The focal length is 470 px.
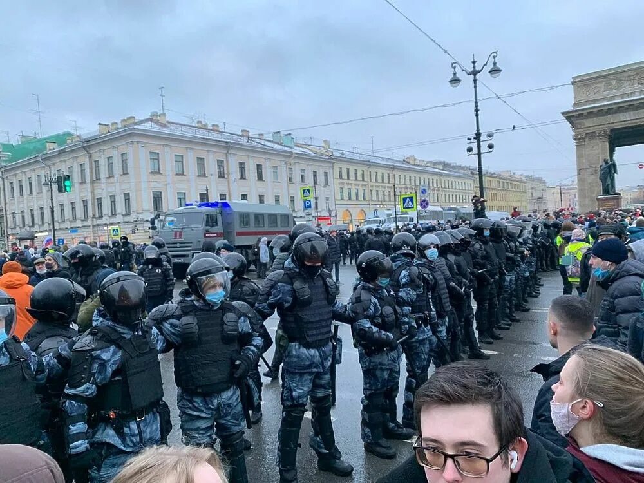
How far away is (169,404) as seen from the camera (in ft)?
19.5

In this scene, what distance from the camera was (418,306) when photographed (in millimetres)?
5516

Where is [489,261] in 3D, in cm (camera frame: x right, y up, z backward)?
(301, -35, -845)

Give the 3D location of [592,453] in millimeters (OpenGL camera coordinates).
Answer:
(996, -781, -1724)

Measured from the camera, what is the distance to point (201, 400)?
346 cm

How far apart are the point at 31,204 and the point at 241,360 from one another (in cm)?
5438

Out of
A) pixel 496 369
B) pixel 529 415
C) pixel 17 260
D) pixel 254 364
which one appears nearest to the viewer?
pixel 254 364

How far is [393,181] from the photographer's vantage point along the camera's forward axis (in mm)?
64250

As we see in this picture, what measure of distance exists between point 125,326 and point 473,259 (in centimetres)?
658

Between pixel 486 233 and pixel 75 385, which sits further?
pixel 486 233

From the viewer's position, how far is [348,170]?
188 ft

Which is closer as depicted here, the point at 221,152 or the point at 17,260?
the point at 17,260

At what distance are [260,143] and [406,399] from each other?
4647cm

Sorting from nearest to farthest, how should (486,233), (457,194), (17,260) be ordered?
(486,233) → (17,260) → (457,194)

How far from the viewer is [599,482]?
1.64 metres

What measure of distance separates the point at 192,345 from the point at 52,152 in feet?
163

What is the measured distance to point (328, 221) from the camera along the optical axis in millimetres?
46688

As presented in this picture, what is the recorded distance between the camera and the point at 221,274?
3.63 meters

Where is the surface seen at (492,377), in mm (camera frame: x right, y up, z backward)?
(541, -433, -1488)

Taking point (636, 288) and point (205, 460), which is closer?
point (205, 460)

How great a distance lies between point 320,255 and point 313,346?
83 centimetres

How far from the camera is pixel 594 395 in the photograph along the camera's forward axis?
5.98ft

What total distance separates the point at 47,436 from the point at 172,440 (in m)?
2.09
